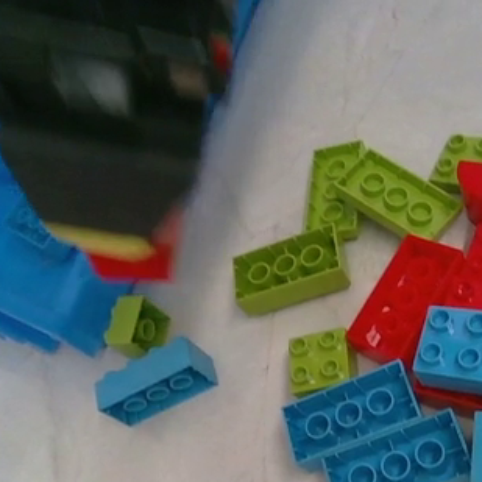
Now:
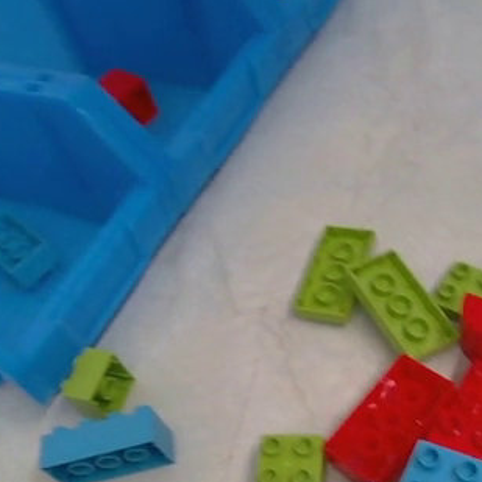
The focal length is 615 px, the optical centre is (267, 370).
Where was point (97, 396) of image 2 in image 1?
[136, 338]
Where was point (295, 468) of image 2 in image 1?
[323, 361]
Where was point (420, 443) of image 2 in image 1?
[431, 309]
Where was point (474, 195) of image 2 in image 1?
[462, 66]
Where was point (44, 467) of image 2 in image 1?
[102, 409]
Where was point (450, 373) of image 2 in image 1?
[461, 245]
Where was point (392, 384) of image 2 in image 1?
[401, 265]
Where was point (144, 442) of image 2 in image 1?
[184, 367]
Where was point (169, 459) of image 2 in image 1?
[212, 381]
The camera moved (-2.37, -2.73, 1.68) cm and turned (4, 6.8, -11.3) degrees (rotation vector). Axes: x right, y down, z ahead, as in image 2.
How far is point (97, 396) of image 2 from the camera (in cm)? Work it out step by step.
In image 1: (136, 338)
Lens distortion: small
Without the rotation = (136, 338) rotated by (-4, -6.8, 11.3) degrees = (63, 347)
Parallax in y = 347 - 396 = -49 px
Pixels from centre = 347 - 370 = -23 px
Depth = (focal length * move down - pixels from centre * move ahead) / parallax = (615 * (-2.73) - (-23) * 1.68) / (-49) = (-1678.95 - (-38.64)) / (-49) = -1640.31 / (-49) = 33.5 cm
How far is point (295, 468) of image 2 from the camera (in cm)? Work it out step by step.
In image 1: (323, 361)
Lens distortion: small
Without the rotation = (323, 361) rotated by (-4, -6.8, 11.3) degrees = (247, 408)
Parallax in y = 408 - 468 = -60 px
Pixels from centre = 408 - 370 = 38 px
Depth = (focal length * move down - pixels from centre * move ahead) / parallax = (615 * (-2.73) - 38 * 1.68) / (-60) = (-1678.95 - 63.84) / (-60) = -1742.79 / (-60) = 29.0 cm
